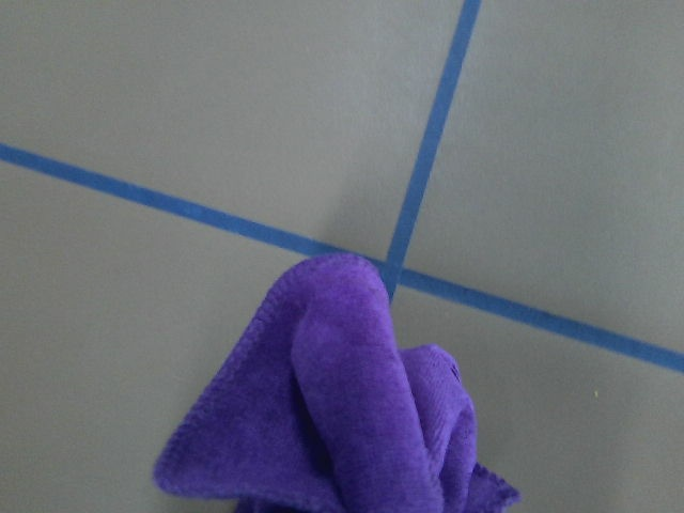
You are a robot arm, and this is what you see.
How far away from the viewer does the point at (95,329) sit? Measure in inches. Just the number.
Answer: 11.1
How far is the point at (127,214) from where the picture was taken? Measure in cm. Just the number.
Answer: 29.3
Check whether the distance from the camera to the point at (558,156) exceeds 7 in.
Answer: yep
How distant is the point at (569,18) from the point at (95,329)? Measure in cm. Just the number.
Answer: 33.6
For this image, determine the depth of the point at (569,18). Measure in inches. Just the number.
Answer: 11.8
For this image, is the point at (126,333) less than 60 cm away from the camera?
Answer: yep
